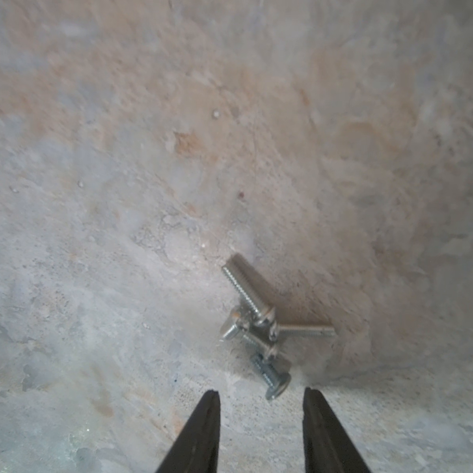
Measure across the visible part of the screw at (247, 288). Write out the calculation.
Real span ≈ 2.4 cm
Opposite edges: (230, 260), (268, 323)
Apparent span = √((268 - 230)² + (323 - 260)²) = 74 px
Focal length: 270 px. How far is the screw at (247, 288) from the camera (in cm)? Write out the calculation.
Distance = focal length × real span / apparent span = 270 × 2.4 / 74 = 8.8 cm
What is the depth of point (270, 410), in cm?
11.3
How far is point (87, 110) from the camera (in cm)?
8.5
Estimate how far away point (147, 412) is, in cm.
12.7
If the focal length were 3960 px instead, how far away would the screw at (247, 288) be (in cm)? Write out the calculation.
Distance = focal length × real span / apparent span = 3960 × 2.4 / 74 = 128.4 cm
